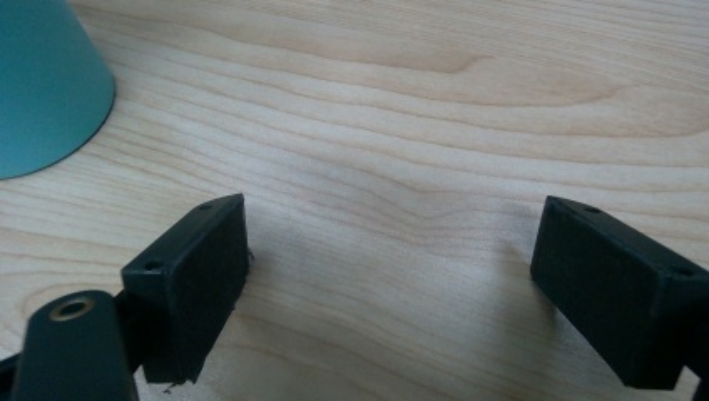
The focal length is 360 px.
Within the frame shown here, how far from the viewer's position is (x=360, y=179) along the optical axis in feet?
0.38

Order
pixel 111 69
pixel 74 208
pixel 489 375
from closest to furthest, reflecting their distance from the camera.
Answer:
pixel 489 375, pixel 74 208, pixel 111 69

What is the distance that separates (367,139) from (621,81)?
0.327ft

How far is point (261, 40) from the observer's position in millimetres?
147

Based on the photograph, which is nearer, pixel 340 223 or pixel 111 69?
pixel 340 223

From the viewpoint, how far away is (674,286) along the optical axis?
0.185 ft

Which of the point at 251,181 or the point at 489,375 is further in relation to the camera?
the point at 251,181

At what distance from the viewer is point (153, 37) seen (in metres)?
0.15

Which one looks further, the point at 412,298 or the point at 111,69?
the point at 111,69

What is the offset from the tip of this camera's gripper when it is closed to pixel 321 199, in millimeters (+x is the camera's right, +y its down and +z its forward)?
(-19, -9, 1)

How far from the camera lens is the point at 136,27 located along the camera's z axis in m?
0.15

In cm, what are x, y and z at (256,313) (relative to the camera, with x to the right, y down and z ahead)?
(-2.6, 3.0, 9.8)

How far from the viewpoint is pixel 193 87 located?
0.444ft

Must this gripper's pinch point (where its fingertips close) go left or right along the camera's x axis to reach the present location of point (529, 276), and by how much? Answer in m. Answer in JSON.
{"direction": "right", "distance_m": 0.041}

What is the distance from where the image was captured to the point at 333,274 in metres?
0.10

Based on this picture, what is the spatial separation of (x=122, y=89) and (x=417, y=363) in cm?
13.9

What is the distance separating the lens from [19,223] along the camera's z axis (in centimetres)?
11.1

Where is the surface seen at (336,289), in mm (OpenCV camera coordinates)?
(-4, 24, 100)

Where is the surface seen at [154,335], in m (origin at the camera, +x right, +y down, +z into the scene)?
(-0.034, 0.023, 0.062)

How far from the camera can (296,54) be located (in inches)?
5.62

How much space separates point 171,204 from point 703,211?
16.4cm

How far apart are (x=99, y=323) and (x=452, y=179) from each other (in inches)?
3.81

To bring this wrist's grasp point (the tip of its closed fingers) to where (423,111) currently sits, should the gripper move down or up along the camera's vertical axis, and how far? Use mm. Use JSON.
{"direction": "up", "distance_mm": 40}

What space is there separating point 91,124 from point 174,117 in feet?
0.09

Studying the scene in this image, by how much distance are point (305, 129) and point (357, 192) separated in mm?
31

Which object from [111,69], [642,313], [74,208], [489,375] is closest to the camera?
[642,313]

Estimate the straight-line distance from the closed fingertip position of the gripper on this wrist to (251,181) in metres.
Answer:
0.04
